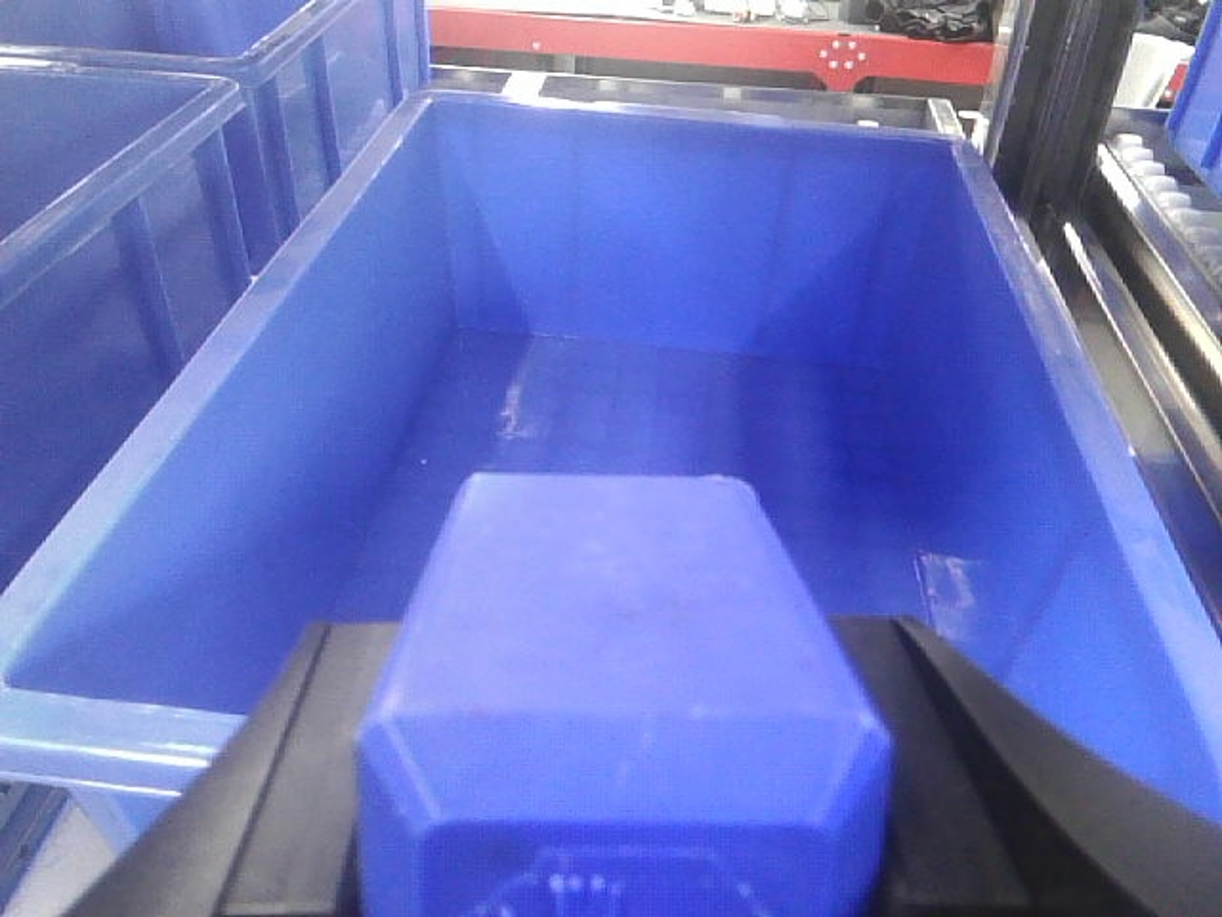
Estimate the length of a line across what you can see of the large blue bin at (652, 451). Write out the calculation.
Real size ≈ 35.6 cm
Opposite edges: (131, 437), (1133, 464)
Apparent size = √((1133 - 131)² + (464 - 437)²) = 1002 px
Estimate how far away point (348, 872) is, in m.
0.070
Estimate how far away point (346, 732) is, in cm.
8.5
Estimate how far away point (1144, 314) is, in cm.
78.0
